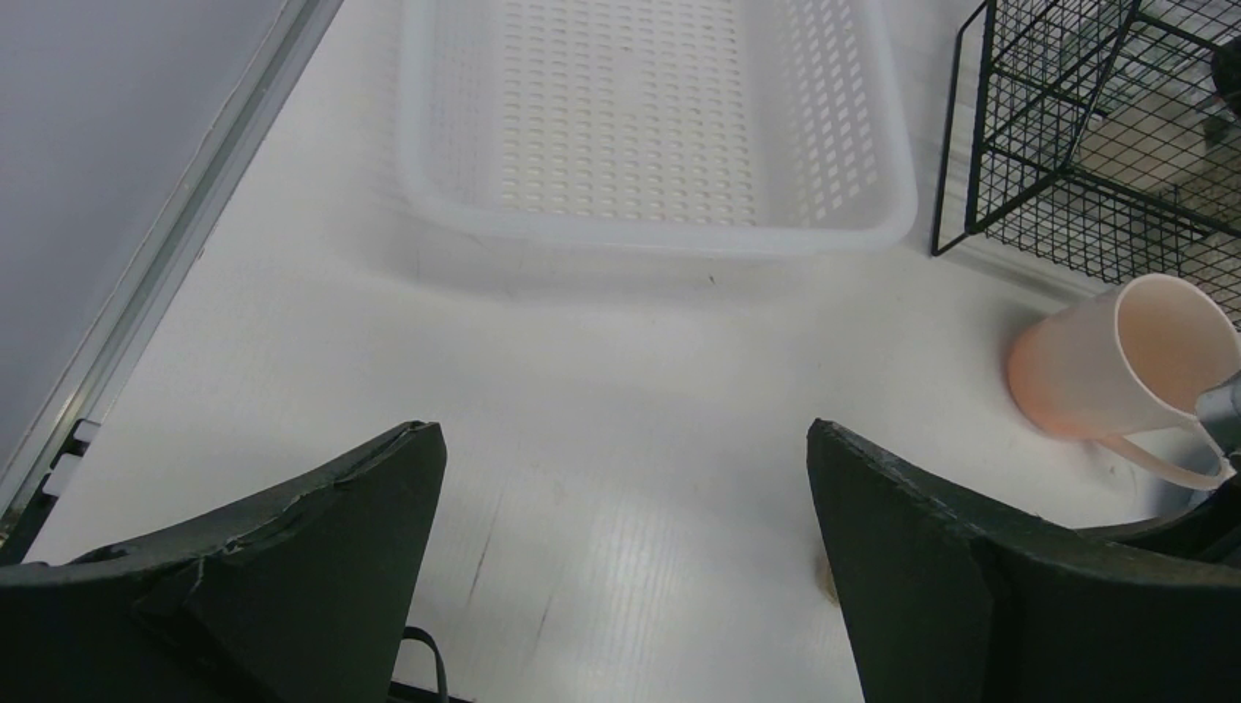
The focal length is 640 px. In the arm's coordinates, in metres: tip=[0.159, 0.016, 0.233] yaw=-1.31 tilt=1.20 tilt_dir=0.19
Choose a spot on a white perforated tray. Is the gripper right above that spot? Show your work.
White perforated tray: pixel (659, 233)
Where the gripper would land: (558, 511)
Gap right in the picture ≈ 0.035 m
Gap up in the picture ≈ 0.119 m
Picture right, in the arm's axes = (cos(yaw), sin(yaw)) = (cos(-1.31), sin(-1.31)) = (0.258, -0.966)
Picture up, in the arm's axes = (-sin(yaw), cos(yaw)) = (0.966, 0.258)
Move = gap right × picture right + gap up × picture up = 0.035 × (0.258, -0.966) + 0.119 × (0.966, 0.258) = (0.124, -0.003) m
Goal = tip + move = (0.159, 0.016) + (0.124, -0.003) = (0.283, 0.013) m
Length of the move = √(0.124² + (-0.003)²) = 0.124 m
Lined up (within 0.02 m)? 0.124 ≥ 0.02, so no
